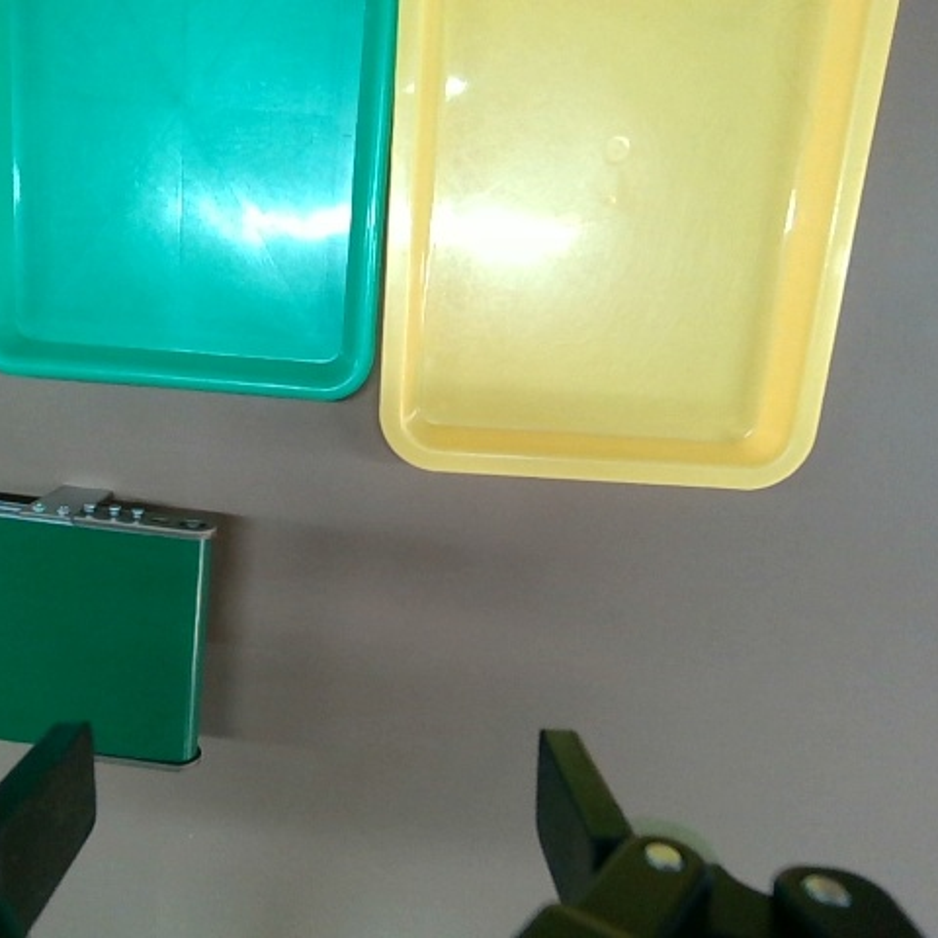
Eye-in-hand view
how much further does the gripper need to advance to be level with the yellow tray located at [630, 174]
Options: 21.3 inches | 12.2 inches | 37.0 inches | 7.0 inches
12.2 inches

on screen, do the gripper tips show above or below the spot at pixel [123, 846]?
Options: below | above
above

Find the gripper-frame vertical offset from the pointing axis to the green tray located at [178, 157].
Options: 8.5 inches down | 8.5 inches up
8.5 inches up

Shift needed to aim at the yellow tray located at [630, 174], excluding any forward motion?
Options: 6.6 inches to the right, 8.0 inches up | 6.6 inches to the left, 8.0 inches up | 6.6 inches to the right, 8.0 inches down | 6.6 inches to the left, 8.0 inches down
6.6 inches to the right, 8.0 inches up

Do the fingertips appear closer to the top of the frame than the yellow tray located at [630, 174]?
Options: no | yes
no

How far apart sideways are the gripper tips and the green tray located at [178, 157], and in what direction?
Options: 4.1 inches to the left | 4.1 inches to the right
4.1 inches to the left

